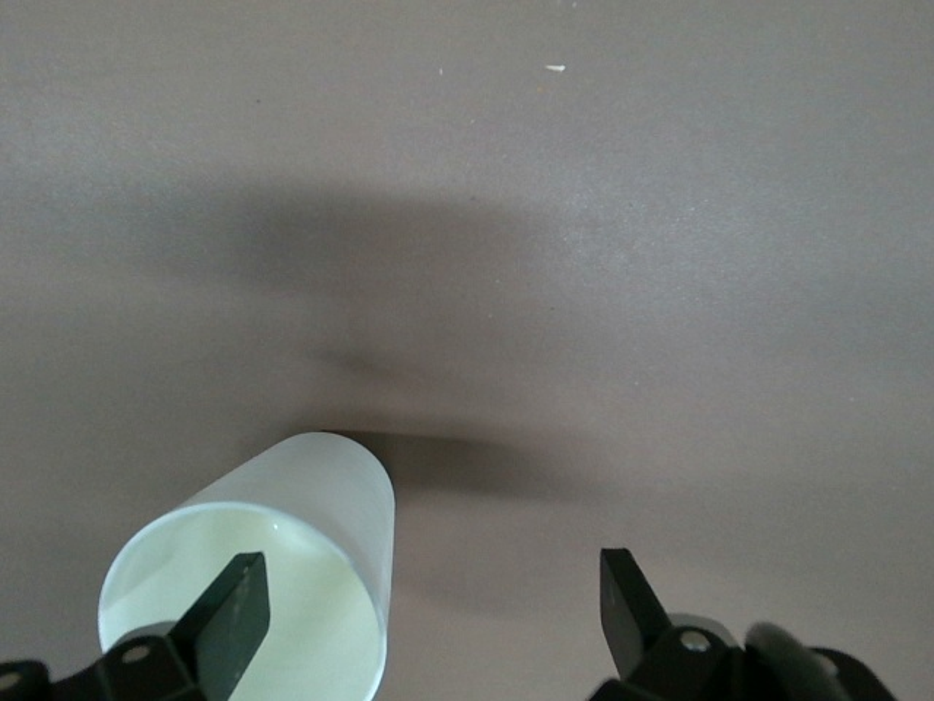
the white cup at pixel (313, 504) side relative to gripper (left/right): left
